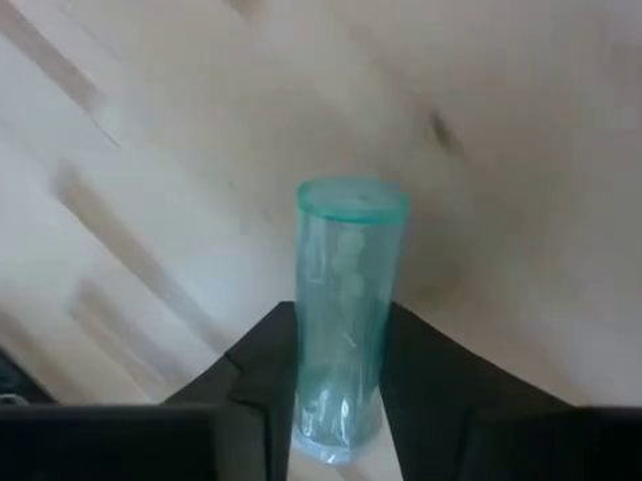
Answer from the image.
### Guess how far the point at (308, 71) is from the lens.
10.0 cm

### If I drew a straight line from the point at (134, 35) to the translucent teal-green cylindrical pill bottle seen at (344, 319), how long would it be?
9.0 cm

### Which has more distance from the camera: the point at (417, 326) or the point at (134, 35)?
The point at (134, 35)

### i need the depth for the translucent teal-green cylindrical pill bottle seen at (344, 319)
9.4 cm

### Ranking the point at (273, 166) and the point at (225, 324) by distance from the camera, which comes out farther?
The point at (225, 324)

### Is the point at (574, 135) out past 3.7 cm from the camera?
Yes

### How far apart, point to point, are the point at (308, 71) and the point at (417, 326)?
6.2 cm

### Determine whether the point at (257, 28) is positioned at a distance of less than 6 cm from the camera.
No

